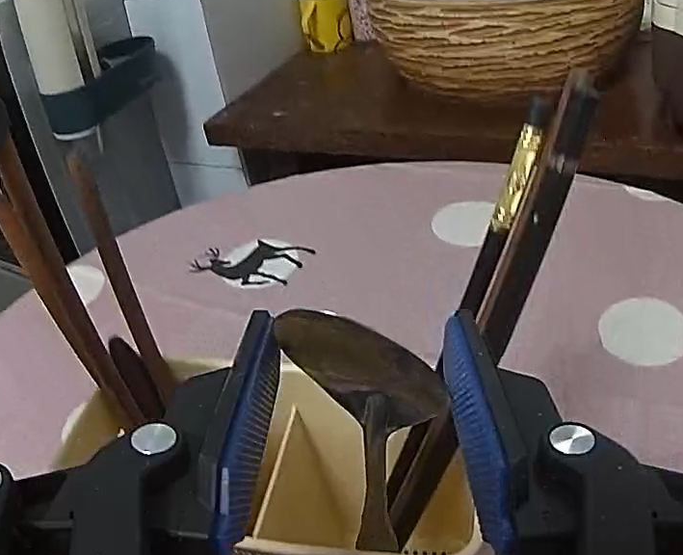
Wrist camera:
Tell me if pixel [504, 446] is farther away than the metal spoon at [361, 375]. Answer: No.
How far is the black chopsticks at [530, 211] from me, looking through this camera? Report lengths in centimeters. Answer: It's about 16.0 centimeters away.
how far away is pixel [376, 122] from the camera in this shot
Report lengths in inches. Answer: Looks like 27.9 inches.
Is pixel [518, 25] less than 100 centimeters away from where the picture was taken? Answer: Yes.
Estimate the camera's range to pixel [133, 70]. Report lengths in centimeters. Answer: Pixel [133, 70] sits about 75.5 centimeters away.
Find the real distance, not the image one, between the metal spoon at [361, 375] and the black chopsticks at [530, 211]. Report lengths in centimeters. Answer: Straight line: 6.8 centimeters.
